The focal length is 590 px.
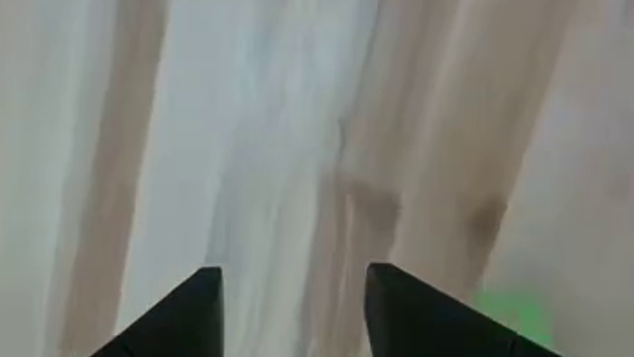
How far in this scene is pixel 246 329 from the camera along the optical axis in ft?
1.000

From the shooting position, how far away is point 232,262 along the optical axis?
11.80 inches

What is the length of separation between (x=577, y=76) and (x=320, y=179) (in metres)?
0.117

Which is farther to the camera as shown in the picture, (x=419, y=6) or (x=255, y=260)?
(x=255, y=260)

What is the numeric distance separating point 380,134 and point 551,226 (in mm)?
85

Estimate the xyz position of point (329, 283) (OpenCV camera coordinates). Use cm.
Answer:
(0.5, 5.3, 29.3)

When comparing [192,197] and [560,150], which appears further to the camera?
[192,197]

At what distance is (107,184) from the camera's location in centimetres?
30.4

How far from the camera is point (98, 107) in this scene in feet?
0.974

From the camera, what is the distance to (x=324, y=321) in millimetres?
297

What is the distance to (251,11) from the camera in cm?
27.6

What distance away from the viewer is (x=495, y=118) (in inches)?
10.55

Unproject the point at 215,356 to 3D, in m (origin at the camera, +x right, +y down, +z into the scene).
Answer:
(-0.016, 0.028, 0.089)

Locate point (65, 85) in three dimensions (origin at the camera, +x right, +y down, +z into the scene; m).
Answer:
(-0.134, -0.050, 0.298)

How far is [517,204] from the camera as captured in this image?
27.3 cm

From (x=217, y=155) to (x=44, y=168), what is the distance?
0.337 ft

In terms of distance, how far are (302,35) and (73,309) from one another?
0.657ft

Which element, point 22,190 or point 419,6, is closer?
point 419,6

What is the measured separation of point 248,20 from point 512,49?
0.117 meters

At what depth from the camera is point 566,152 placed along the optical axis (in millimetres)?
266

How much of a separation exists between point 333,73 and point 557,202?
114 millimetres
